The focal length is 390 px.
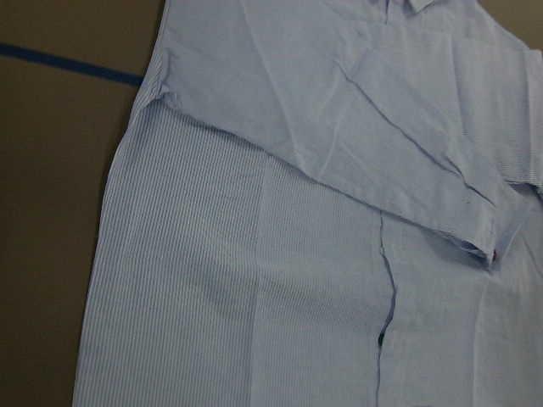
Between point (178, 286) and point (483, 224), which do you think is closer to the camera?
point (178, 286)

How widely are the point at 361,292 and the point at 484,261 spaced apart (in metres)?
0.176

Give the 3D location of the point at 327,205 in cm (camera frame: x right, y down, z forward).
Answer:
(5.5, 0.0, 38.5)

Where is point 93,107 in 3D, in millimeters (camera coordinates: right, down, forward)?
(-140, -78, 310)

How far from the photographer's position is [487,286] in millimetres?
451

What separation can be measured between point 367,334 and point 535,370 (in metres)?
0.253

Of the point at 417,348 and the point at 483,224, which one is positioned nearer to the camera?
the point at 417,348

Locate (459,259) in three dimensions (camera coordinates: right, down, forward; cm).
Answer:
(21.0, 6.1, 44.2)

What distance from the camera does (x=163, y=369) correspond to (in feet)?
0.985

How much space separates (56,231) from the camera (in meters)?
0.287

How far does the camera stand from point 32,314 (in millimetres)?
273

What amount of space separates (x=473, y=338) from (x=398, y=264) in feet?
0.416

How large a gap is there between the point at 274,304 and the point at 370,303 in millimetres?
102

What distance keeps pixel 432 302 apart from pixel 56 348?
0.348m

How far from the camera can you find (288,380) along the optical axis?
13.33 inches

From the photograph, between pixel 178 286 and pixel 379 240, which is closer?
pixel 178 286

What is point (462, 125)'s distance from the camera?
482mm

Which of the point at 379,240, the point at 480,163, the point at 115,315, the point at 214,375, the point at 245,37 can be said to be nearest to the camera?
the point at 115,315

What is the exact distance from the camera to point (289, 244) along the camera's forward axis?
14.13 inches

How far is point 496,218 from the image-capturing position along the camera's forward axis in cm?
46.8

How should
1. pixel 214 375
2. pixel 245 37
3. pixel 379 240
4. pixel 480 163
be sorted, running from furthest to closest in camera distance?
1. pixel 480 163
2. pixel 379 240
3. pixel 245 37
4. pixel 214 375

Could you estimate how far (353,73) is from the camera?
420mm

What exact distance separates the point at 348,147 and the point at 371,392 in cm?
23.7
